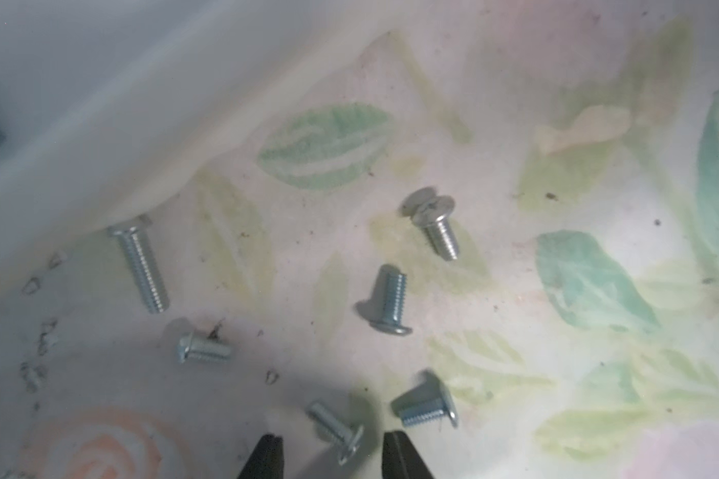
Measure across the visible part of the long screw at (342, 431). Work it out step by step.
Real span ≈ 1.7 cm
Opposite edges: (325, 405), (355, 452)
Span in pixels = √((355 − 325)² + (452 − 405)²) = 56 px
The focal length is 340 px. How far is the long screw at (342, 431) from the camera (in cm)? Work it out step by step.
Distance from the camera = focal length × real span ÷ span in pixels = 340 × 1.7 ÷ 56 = 10.3 cm
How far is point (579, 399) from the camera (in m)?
0.109
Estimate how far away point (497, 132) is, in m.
0.096
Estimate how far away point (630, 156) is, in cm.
10.1
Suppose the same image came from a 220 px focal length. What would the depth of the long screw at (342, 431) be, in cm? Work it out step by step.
Distance from the camera = focal length × real span ÷ span in pixels = 220 × 1.7 ÷ 56 = 6.7 cm
